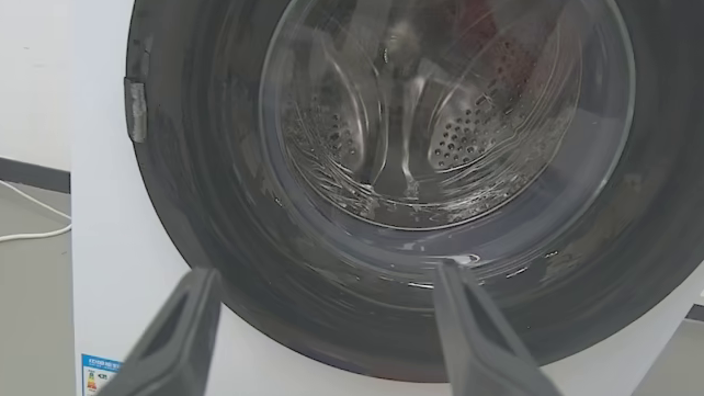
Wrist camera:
Which is more close to camera, pixel [248, 160] or pixel [267, 380]?
Answer: Pixel [248, 160]
So how much further back is pixel [658, 381] than pixel [567, 312], then in mm?
Answer: Roughly 524 mm
What depth does the camera see pixel [520, 319] at in mm?
Answer: Roughly 485 mm
Report the depth value at pixel [79, 218]. (in mm)
Answer: Roughly 497 mm
What's the spatial distance between pixel [248, 160] and pixel [631, 104] in mm?
Answer: Roughly 313 mm
Is pixel [631, 104] in excess of 300 mm from the lens?
Answer: Yes
What's the as-the-crow-flies distance from pixel [79, 218] to pixel [267, 380] in mm?
Answer: Roughly 254 mm
In three-dimensional space, how far apart are pixel [520, 319] and pixel [567, 312] in mm?
Answer: Roughly 42 mm
